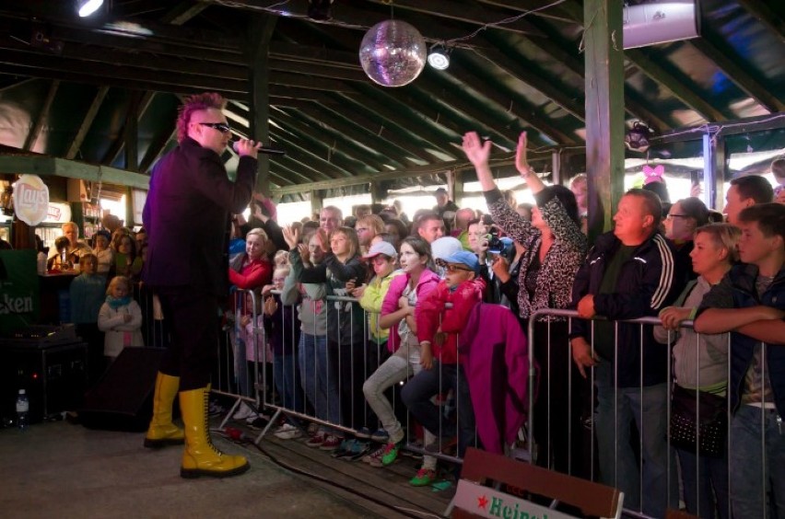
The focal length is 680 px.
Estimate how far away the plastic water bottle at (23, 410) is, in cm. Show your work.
Opposite edges: (22, 388), (22, 427)
Real size ≈ 33.4 cm
Apparent size = 427 - 388 = 39 px
Distance from the camera = focal length * real size / apparent size = 680 * 33.4 / 39 = 582.4 cm
